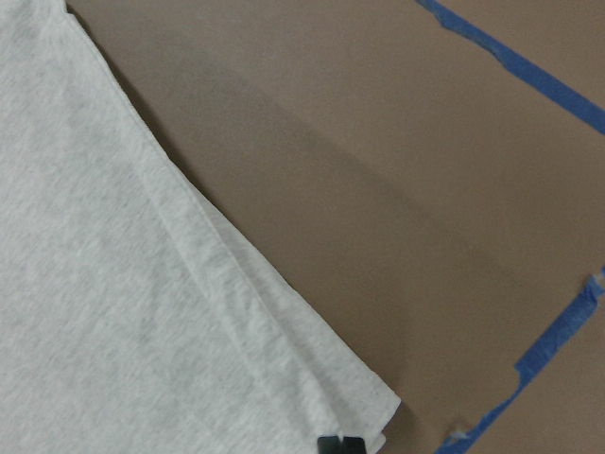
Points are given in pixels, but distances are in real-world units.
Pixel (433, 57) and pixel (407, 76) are 1.7 centimeters apart.
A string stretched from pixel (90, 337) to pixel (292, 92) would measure 18.9 centimeters.
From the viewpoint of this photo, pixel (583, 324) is 20.8 centimeters away.
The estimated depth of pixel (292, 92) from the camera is 25.3 centimeters.
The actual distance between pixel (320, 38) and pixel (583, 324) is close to 20.4 centimeters.
